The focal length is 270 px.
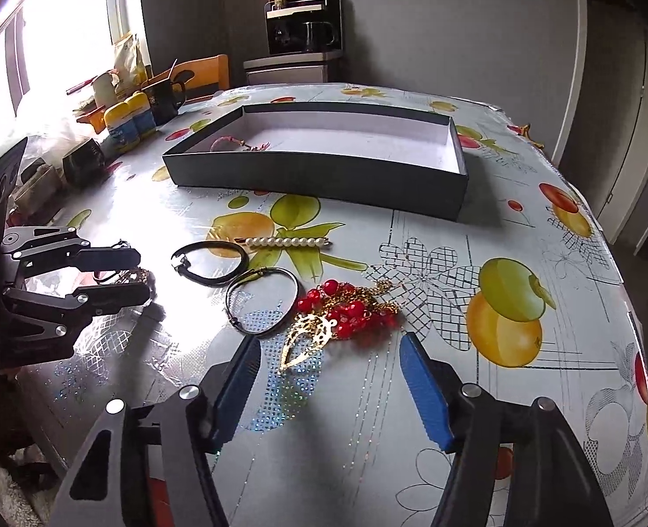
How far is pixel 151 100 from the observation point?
477 mm

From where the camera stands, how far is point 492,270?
0.527 ft

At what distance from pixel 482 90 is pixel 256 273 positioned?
1516 millimetres

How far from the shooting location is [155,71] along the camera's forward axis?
2.688 ft

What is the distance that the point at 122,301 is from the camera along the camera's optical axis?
13.9 cm

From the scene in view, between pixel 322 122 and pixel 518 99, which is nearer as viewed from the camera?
pixel 322 122

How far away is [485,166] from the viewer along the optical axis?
0.265 meters

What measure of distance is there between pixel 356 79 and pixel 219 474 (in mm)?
1575

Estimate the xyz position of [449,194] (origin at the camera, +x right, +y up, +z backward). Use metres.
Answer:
(0.092, 0.052, -0.181)

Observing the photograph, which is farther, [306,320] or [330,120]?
[330,120]

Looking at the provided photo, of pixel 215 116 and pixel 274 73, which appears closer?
pixel 215 116

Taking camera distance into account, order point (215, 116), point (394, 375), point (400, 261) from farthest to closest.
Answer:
point (215, 116) > point (400, 261) > point (394, 375)

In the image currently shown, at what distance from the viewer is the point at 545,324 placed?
5.00 inches

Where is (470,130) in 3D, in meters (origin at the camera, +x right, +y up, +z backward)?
(0.237, 0.219, -0.355)

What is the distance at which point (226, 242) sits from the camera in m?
0.191

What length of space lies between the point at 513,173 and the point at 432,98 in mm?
371

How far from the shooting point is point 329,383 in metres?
0.121

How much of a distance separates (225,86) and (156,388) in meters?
0.891

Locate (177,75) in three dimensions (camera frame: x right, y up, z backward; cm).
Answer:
(-53.2, 68.6, -69.9)

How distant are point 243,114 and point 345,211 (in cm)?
27.1

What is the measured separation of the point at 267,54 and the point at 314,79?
1.691ft

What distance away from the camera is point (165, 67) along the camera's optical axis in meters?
0.854

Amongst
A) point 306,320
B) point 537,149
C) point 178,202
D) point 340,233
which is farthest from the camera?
point 537,149
